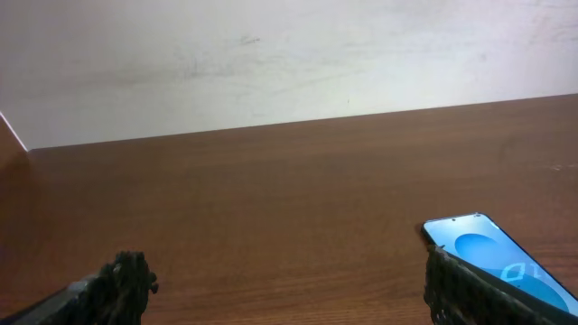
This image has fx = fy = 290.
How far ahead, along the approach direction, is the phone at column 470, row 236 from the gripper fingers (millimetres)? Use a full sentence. The approach depth from the fingertips to the phone at column 470, row 236 is about 168 millimetres.
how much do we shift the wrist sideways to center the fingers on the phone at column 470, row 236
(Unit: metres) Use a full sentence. The lateral move that lines the hand up with the phone at column 470, row 236 is 0.189 metres to the right.
